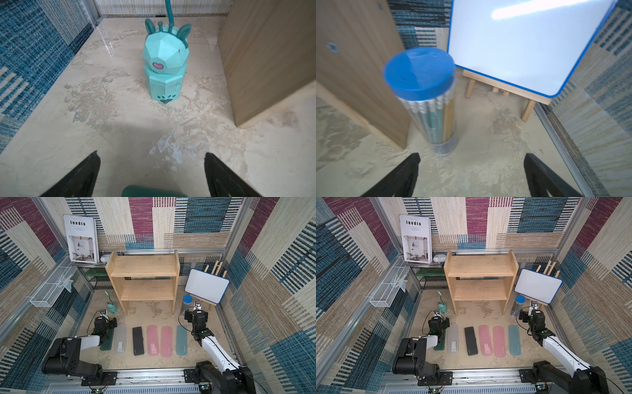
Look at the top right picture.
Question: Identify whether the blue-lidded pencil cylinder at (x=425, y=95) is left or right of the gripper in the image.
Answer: left

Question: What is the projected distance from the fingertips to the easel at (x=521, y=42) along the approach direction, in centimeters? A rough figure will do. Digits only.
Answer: 21

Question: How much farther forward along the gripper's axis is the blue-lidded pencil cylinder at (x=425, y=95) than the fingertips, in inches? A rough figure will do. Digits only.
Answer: 1

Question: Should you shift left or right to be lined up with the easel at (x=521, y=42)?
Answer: right

